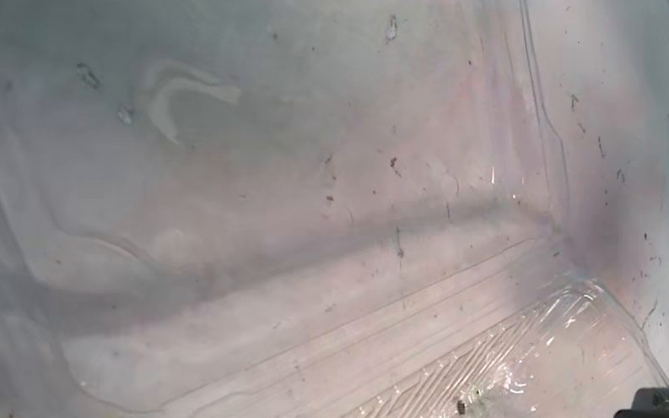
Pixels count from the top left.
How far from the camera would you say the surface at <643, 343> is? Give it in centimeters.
roughly 29.9 cm
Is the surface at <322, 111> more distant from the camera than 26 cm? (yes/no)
no
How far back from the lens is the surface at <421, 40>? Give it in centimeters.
roughly 19.5 cm
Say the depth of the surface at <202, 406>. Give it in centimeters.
roughly 14.7 cm
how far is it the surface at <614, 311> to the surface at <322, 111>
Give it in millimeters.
roughly 197 mm
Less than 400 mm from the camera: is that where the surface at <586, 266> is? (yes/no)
yes
